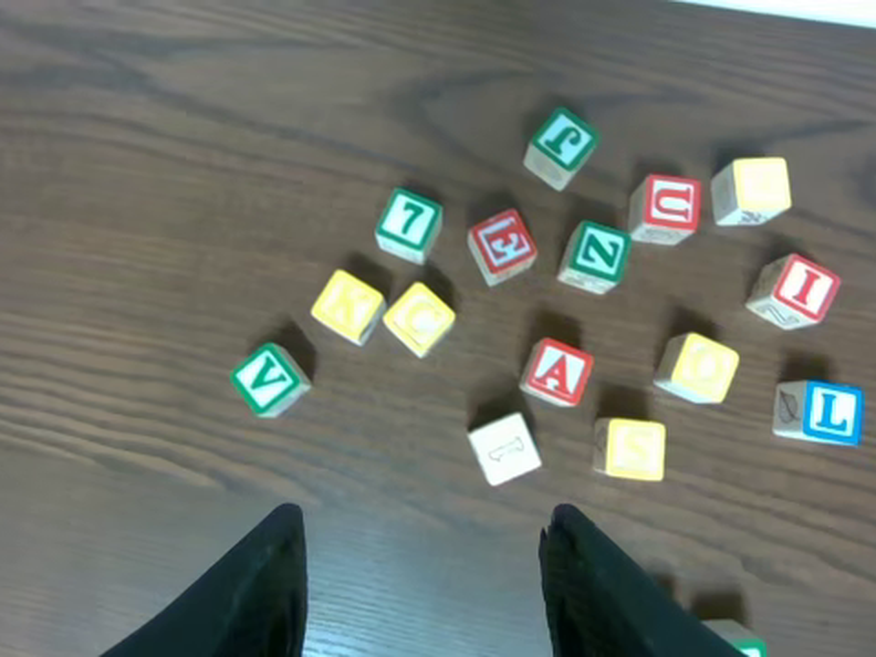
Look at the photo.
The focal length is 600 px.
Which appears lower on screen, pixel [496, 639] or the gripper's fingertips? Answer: Pixel [496, 639] is lower in the camera image.
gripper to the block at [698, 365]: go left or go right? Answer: Right for the block at [698, 365].
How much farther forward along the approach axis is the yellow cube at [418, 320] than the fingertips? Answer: 225 millimetres forward.
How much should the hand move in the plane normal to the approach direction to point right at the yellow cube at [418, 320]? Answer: You'd move 1 millimetre left and 68 millimetres down.
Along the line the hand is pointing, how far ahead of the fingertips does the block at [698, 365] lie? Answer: 209 millimetres more.
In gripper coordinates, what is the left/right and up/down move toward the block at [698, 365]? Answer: It's 150 millimetres right and 87 millimetres down in the gripper's frame.
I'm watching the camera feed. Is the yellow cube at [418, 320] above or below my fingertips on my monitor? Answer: The yellow cube at [418, 320] appears above the fingertips in the photo.
